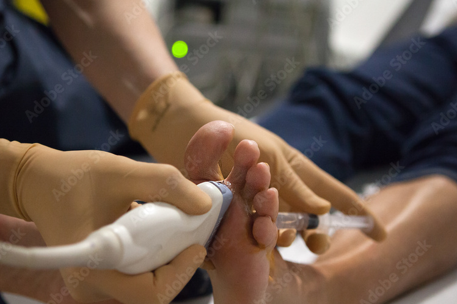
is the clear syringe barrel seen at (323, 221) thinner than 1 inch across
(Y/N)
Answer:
Y
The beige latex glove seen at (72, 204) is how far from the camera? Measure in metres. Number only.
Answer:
0.288
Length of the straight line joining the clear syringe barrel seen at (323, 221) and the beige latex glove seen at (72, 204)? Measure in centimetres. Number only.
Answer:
22.8
